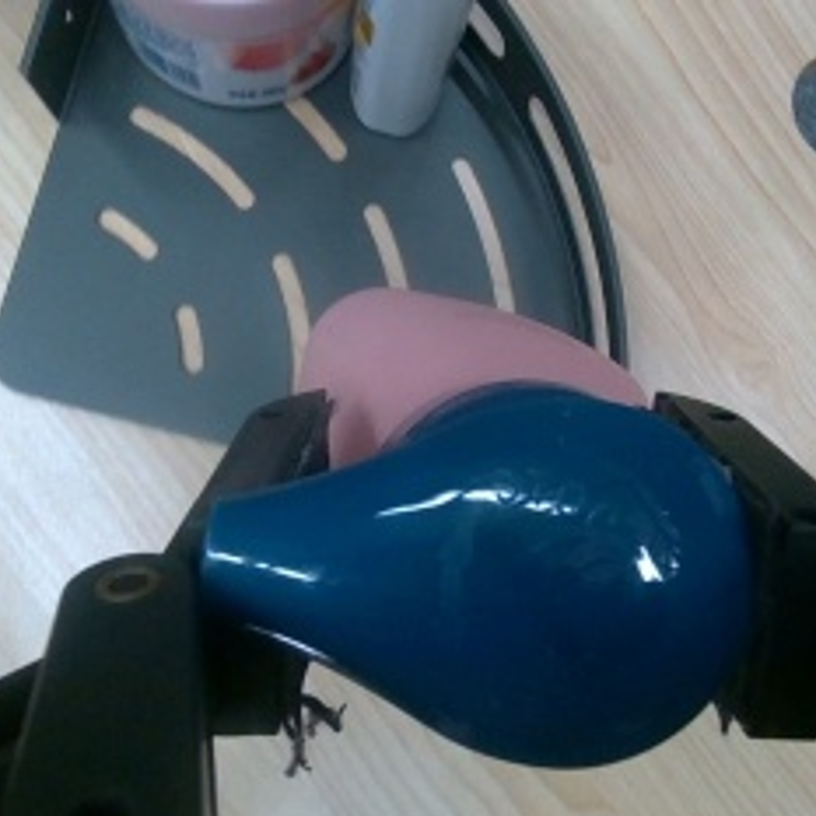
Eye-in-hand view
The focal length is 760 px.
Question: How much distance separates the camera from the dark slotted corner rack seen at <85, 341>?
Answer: approximately 27.5 centimeters

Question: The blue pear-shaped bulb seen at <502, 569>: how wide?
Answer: approximately 4.5 centimeters

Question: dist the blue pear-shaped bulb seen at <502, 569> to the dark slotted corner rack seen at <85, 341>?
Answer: approximately 24.2 centimeters

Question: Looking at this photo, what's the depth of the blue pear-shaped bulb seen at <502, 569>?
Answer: approximately 7.4 centimeters

